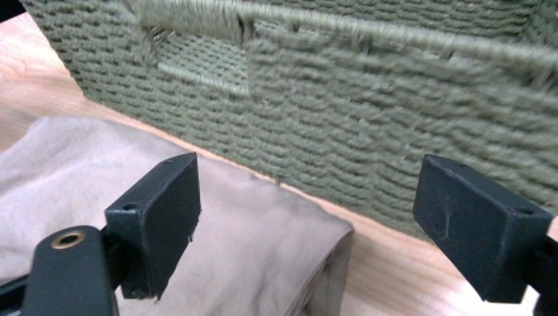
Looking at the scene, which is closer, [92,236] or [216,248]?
[92,236]

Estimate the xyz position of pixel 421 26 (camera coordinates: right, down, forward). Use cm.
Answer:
(16.3, -14.9, 32.3)

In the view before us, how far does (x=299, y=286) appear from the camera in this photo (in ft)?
0.421

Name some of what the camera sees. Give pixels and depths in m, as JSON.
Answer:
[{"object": "basket wall", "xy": [367, 119], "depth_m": 0.133}]

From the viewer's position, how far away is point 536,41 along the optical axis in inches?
9.18

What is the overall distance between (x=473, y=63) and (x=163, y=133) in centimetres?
22.9

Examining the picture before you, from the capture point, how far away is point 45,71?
0.348 meters

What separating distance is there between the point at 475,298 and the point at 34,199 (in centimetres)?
26.8

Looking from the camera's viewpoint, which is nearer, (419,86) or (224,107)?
(419,86)

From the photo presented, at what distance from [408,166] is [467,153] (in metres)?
0.026

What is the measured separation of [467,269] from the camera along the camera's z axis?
7.2 centimetres

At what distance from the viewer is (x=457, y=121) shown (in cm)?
11.2

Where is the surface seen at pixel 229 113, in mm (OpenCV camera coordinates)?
(-32, -28, 185)

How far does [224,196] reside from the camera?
0.189 m

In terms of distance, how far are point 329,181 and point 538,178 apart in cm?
9.6

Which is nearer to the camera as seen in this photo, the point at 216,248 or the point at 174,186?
the point at 174,186

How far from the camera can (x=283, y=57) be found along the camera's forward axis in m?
0.134

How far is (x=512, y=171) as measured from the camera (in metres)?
0.113
